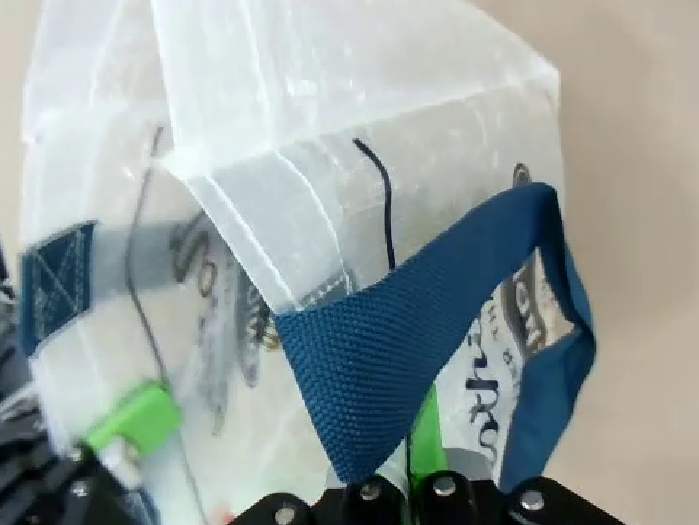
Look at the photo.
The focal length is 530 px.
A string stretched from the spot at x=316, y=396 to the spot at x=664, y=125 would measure 319 millimeters.
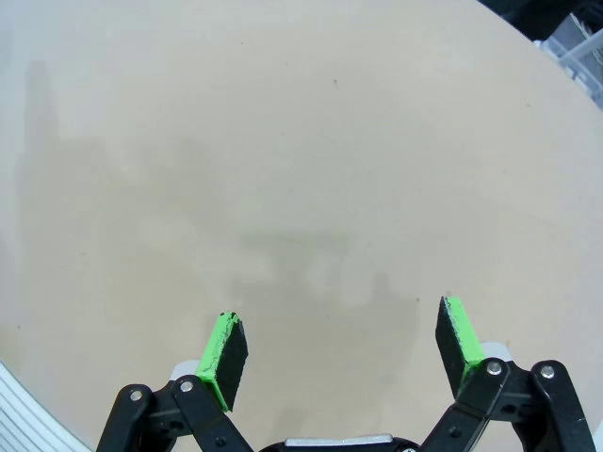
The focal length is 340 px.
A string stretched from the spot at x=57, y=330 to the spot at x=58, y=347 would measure 14 millimeters.
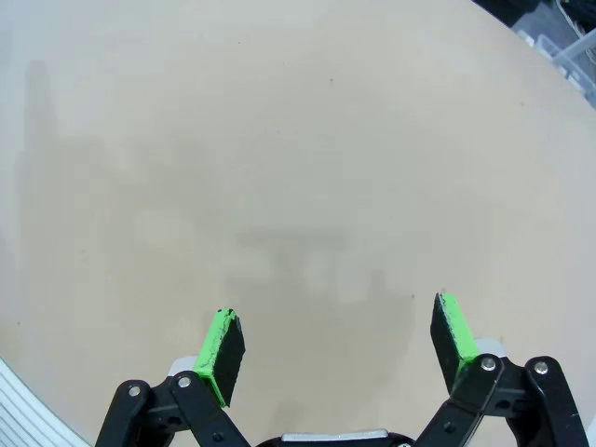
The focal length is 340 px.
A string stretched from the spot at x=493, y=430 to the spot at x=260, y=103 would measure 368 millimeters.
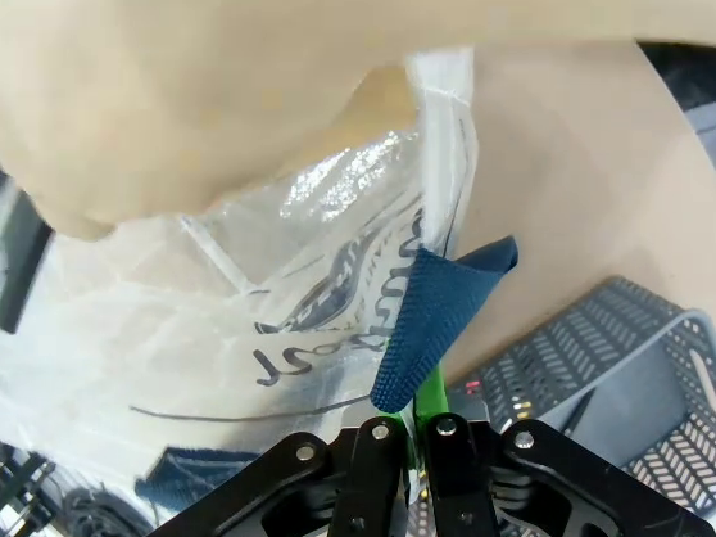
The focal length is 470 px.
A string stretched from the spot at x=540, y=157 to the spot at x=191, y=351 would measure 348 millimeters.
